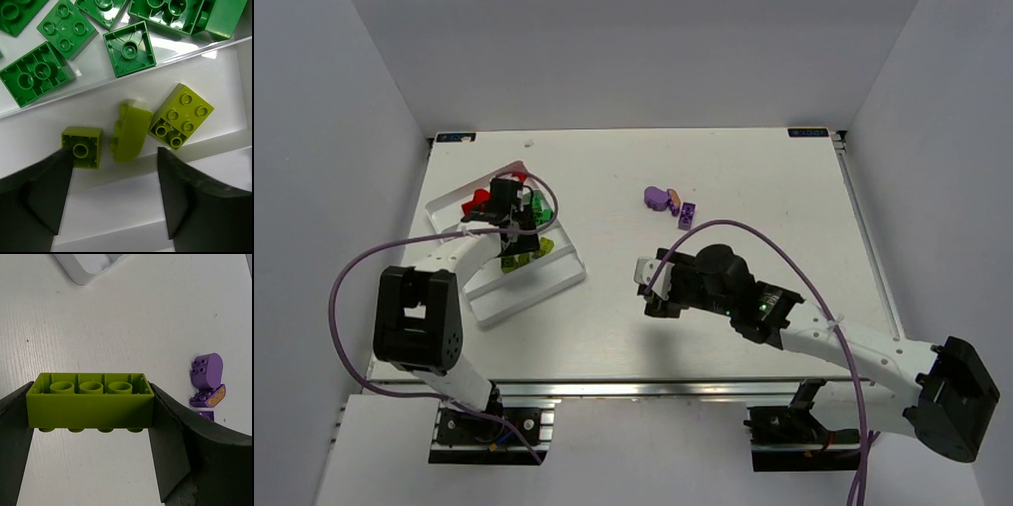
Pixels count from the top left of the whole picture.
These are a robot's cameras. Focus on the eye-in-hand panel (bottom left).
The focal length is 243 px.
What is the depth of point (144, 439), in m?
0.360
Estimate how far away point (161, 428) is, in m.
0.116
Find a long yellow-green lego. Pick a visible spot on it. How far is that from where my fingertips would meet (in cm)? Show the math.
Where the fingertips would meet: pixel (91, 388), depth ~ 14.9 cm
Long yellow-green lego: pixel (89, 408), depth ~ 12.2 cm
Forward = object depth - fingertip depth = 12.2 - 14.9 = -2.7 cm
Right of the fingertips ~ 0.0 cm
Down from the fingertips ~ 0.7 cm
Distance = sqrt(forward**2 + right**2 + down**2) = sqrt((-2.7)**2 + 0.0**2 + 0.7**2) = 2.8 cm
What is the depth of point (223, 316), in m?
0.498
